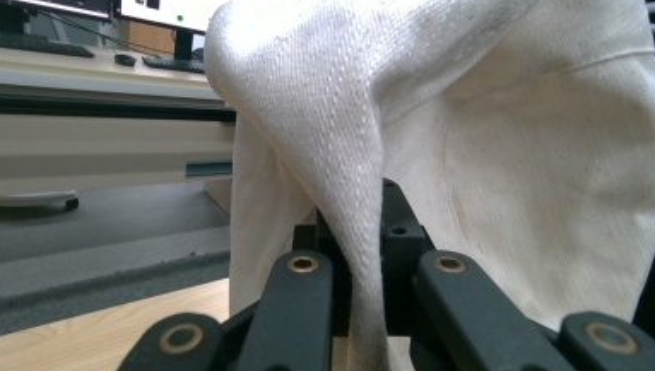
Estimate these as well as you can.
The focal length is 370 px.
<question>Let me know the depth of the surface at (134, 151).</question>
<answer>It's roughly 1333 millimetres from the lens.</answer>
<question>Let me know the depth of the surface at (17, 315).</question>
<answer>It's roughly 1088 millimetres from the lens.</answer>
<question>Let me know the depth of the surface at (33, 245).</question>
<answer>It's roughly 1403 millimetres from the lens.</answer>
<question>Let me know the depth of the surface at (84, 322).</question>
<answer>It's roughly 426 millimetres from the lens.</answer>
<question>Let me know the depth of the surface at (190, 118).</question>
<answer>It's roughly 1104 millimetres from the lens.</answer>
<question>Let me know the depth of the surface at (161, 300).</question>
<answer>It's roughly 488 millimetres from the lens.</answer>
